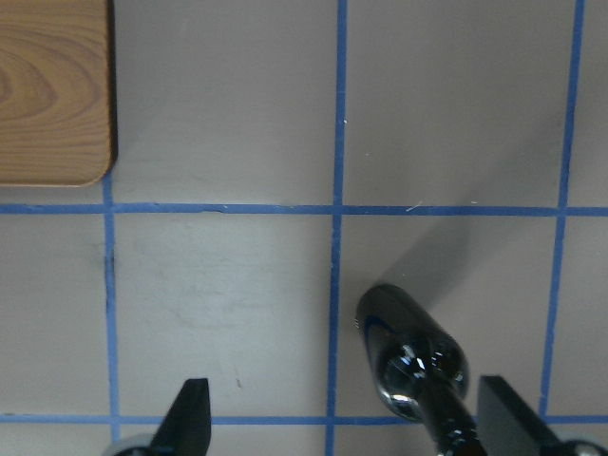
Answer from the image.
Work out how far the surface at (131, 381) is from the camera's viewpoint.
486 millimetres
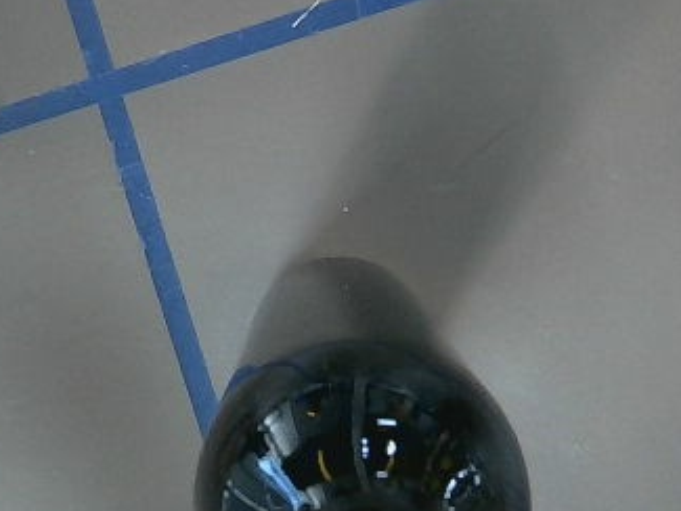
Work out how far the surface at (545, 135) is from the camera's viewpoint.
353 millimetres
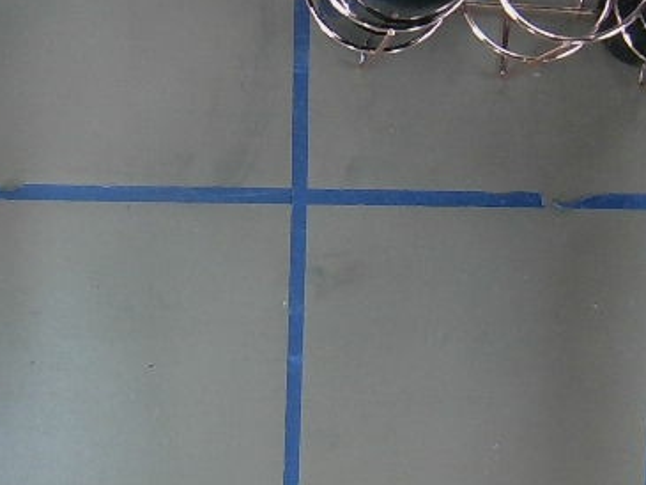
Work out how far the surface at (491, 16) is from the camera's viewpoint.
523 millimetres
